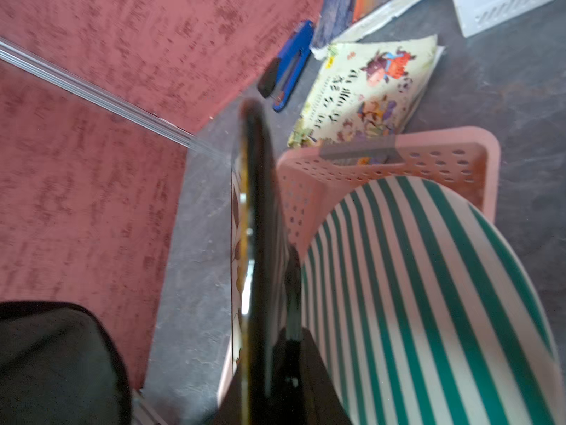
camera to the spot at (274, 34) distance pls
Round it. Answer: 0.52m
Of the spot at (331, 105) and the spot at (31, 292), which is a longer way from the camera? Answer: The spot at (31, 292)
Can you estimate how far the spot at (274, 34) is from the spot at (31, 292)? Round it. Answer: 0.77m
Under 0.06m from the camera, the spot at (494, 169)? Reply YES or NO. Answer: NO
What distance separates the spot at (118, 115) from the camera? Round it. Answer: 0.72m
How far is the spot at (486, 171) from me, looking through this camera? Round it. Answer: 0.16m
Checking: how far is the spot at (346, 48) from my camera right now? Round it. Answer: 0.37m
